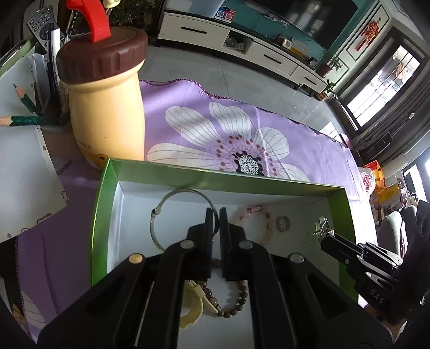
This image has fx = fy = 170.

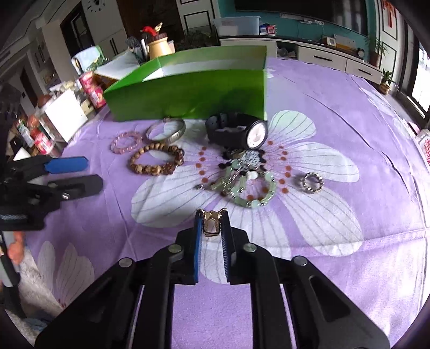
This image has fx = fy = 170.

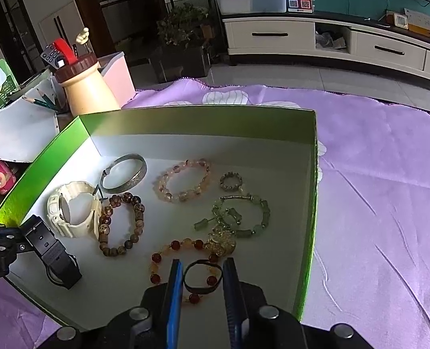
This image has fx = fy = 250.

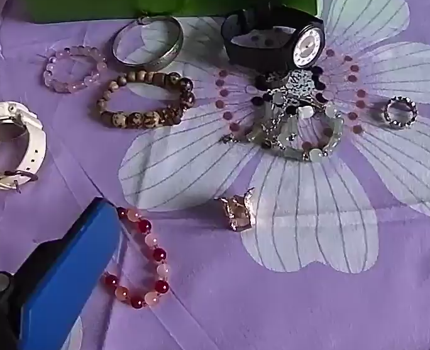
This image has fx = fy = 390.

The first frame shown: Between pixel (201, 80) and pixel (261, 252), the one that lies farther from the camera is pixel (201, 80).
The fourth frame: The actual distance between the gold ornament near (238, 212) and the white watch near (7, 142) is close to 8.0 inches.
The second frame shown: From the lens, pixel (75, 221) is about 6.1 inches away.
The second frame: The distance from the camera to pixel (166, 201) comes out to 6.1 inches.
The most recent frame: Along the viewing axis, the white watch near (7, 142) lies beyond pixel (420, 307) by 4.4 inches.
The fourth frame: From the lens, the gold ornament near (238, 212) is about 8.3 inches away.
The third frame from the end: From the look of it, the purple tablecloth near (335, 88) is 10.2 inches from the camera.
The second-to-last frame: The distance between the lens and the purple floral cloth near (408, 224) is 6.9 inches.
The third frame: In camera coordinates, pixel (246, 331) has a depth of 2.7 inches.
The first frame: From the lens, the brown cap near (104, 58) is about 2.1 inches away.
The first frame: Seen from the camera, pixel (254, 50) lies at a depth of 49.1 inches.
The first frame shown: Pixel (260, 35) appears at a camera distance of 46.7 inches.
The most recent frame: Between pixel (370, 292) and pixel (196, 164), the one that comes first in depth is pixel (370, 292).
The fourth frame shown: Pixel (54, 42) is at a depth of 12.6 inches.
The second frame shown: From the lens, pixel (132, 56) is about 15.5 inches away.
